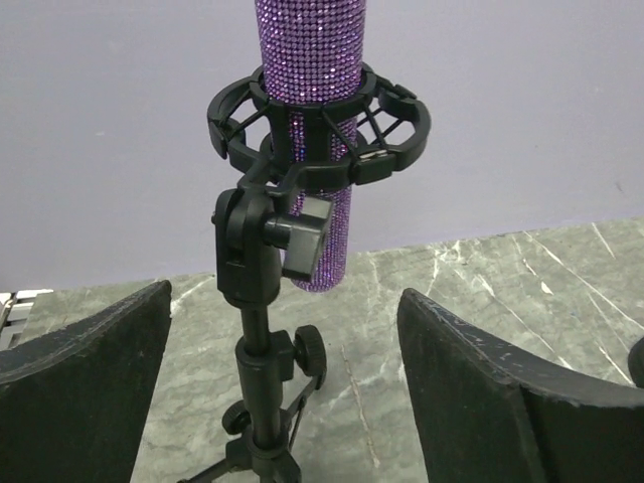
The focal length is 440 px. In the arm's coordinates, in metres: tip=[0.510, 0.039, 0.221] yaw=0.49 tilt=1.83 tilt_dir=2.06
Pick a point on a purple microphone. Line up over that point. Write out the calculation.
Purple microphone: at (310, 30)
Spot straight below the gripper: (284, 295)
Gap right in the image: about 0.010 m
Gap up in the image: about 0.059 m
Image right, in the arm's axes = (cos(yaw), sin(yaw)) = (cos(0.49), sin(0.49)) = (0.882, 0.471)
Image up, in the arm's axes = (-sin(yaw), cos(yaw)) = (-0.471, 0.882)
Move = gap right * image right + gap up * image up = 0.010 * (0.882, 0.471) + 0.059 * (-0.471, 0.882) = (-0.019, 0.057) m
Target = tip + move = (0.510, 0.039) + (-0.019, 0.057) = (0.491, 0.096) m
Length of the move = sqrt((-0.019)^2 + 0.057^2) = 0.060 m
Lined up to begin with (within 0.02 m)? 0.060 >= 0.02, so no
